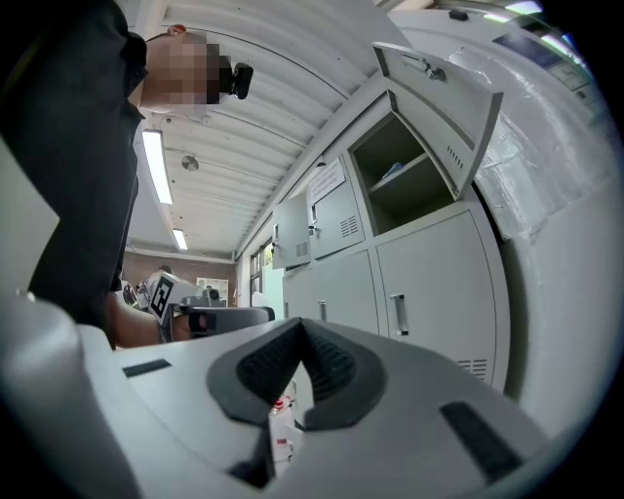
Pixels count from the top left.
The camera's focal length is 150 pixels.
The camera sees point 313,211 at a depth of 0.692 metres.
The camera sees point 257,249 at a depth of 3.795 metres.
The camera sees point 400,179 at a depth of 0.442 metres.
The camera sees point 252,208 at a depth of 2.605 metres.
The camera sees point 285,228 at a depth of 0.829 metres.
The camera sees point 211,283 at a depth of 3.910 metres.
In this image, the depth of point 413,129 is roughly 0.323 metres.
